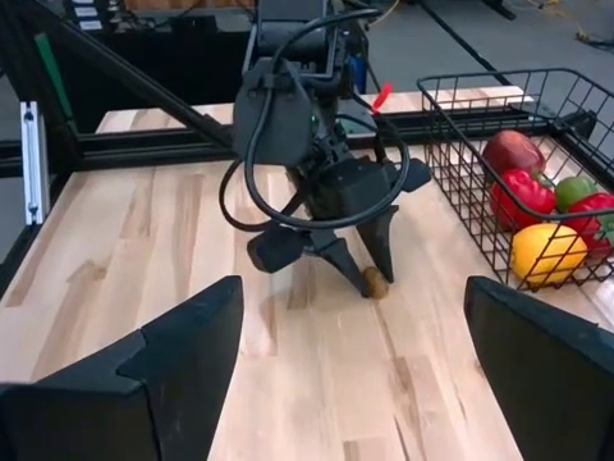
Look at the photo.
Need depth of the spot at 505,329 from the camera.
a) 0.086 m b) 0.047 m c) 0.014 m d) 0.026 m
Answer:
a
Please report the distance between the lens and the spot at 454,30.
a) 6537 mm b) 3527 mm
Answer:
b
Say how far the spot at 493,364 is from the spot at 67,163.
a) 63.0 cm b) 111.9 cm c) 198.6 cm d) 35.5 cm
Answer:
a
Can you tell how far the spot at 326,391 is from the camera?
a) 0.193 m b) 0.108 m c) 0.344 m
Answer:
c
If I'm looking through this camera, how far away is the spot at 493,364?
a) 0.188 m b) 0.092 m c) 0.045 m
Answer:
b
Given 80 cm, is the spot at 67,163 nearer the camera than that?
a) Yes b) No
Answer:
a
